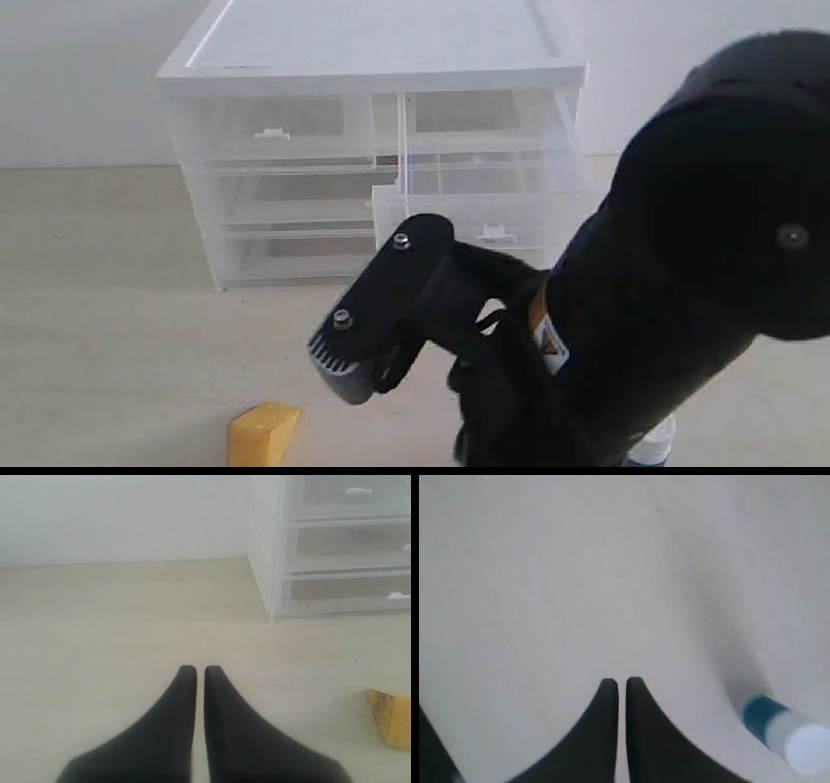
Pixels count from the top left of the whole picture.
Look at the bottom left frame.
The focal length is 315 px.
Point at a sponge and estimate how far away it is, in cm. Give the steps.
Pixel: (391, 717)
Endpoints: (388, 693), (388, 746)
Apparent span = 746 - 693 = 53 px
Physical span ~ 5.0 cm
Distance from the camera = focal length * physical span / apparent span = 315 * 5.0 / 53 = 29.7 cm
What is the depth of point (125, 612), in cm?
53.0
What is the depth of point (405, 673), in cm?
38.0
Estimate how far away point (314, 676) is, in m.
0.39
